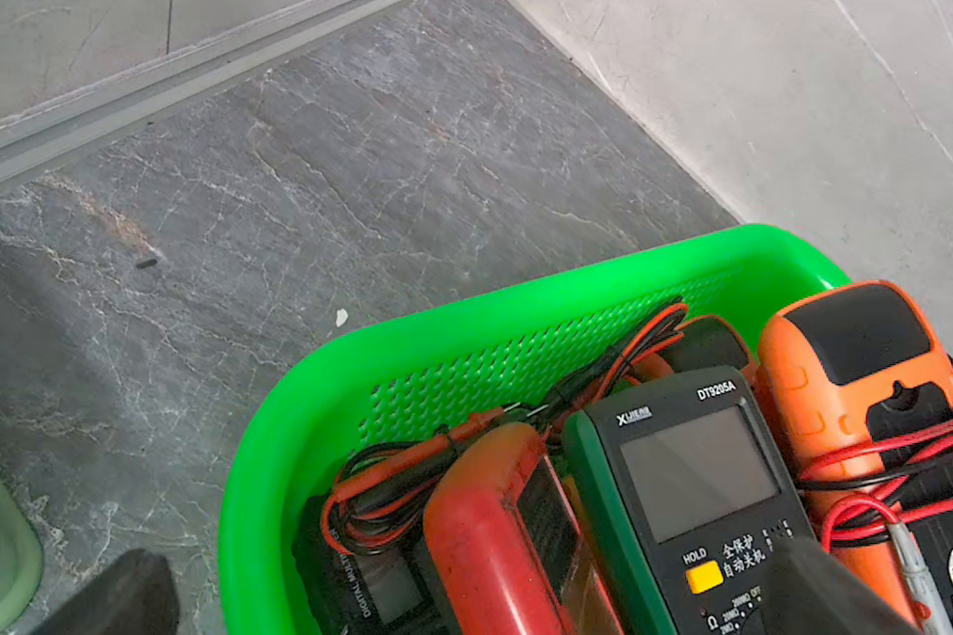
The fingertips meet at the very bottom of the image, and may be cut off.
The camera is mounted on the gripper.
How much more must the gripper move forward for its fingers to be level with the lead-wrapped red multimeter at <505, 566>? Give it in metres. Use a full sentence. Ignoring sideways offset, the lead-wrapped red multimeter at <505, 566> is ahead of the fingertips along the gripper's pointing direction by 0.068 m.
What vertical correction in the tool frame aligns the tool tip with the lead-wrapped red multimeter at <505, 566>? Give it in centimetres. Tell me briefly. Shift 8.8 cm down.
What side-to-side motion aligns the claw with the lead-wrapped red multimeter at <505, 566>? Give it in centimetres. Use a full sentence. The left-right offset of the lead-wrapped red multimeter at <505, 566> with respect to the end effector is 1.1 cm to the right.
